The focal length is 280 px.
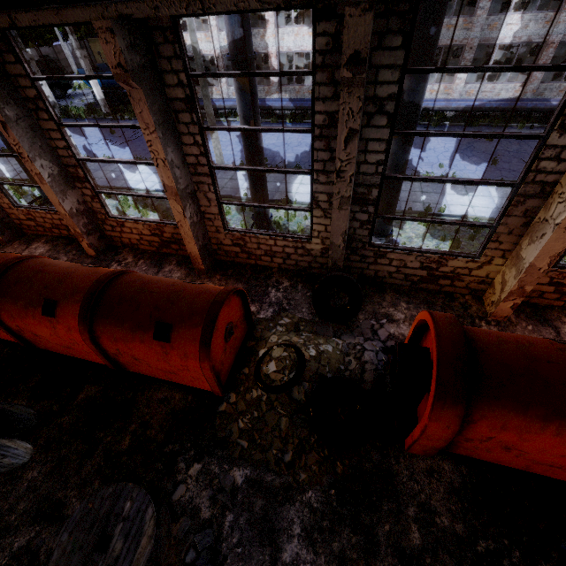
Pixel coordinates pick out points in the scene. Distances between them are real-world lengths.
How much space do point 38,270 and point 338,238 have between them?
7550 millimetres

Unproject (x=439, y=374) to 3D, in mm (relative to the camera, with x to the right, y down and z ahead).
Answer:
(2524, 1472, 4551)

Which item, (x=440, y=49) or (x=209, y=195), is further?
(x=440, y=49)

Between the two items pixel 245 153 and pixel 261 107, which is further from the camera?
pixel 261 107

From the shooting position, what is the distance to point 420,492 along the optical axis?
17.3 feet

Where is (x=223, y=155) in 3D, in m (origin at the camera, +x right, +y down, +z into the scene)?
(-3.87, -8.29, 18.36)

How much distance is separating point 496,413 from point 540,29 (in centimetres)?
2486

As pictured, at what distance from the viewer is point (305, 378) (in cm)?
635

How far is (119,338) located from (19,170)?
66.6 feet

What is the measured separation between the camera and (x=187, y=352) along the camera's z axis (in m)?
5.79

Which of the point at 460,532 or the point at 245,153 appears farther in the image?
the point at 245,153

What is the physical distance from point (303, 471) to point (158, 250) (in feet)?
28.8

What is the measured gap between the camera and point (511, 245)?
7.01m

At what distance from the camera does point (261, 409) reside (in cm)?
626

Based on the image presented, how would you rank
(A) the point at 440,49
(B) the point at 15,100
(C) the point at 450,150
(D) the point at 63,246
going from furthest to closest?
(A) the point at 440,49 > (C) the point at 450,150 > (D) the point at 63,246 > (B) the point at 15,100

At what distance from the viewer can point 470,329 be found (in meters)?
5.29

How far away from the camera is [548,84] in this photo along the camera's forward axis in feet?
61.6

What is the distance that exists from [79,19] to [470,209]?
13947 mm

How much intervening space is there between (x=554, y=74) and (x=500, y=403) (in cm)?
3246

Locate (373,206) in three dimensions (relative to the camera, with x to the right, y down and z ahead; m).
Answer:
(2.32, -1.96, 7.24)

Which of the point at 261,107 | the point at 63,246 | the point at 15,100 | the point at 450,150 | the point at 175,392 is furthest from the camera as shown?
the point at 261,107

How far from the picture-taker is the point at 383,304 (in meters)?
8.37

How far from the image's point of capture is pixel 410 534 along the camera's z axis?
4.89 m
